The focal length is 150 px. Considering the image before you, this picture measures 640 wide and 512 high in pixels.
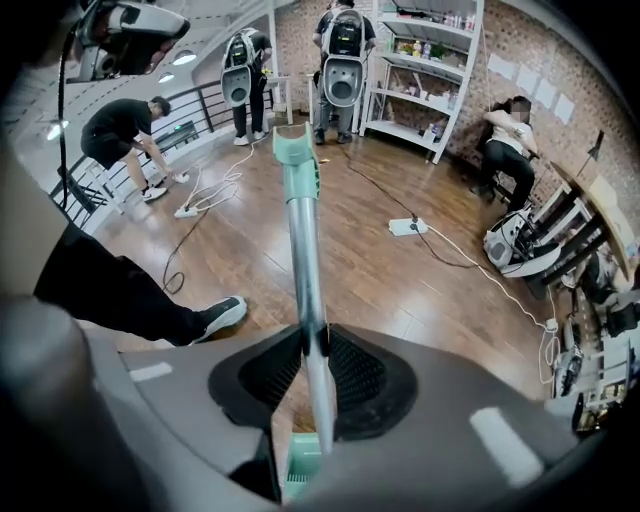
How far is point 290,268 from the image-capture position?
62.3cm

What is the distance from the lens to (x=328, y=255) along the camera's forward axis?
654 millimetres

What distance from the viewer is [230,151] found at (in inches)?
54.42

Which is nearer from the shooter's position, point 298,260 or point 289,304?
point 298,260

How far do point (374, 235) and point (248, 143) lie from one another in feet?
5.836

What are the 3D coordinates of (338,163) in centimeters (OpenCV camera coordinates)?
(17.0, -70.7, 109.8)

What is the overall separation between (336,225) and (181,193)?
134.7cm

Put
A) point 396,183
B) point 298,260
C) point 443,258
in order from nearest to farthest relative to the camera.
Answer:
point 298,260 < point 443,258 < point 396,183

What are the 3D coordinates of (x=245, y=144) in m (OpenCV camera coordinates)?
(-0.839, -1.262, 1.453)

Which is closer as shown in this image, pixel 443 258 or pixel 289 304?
pixel 289 304

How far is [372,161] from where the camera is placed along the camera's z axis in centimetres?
113.5

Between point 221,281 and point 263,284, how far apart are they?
0.654ft

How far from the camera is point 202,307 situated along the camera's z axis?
20.64 inches

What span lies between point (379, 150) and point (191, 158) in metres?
2.290

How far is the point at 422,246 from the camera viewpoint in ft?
2.210

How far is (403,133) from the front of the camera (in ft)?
4.123

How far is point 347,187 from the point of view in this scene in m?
0.918

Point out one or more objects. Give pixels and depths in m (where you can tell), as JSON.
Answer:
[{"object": "teal grip", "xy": [297, 153]}, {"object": "metal pole handle", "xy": [301, 261], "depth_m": 0.099}, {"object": "pan", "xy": [301, 463]}]
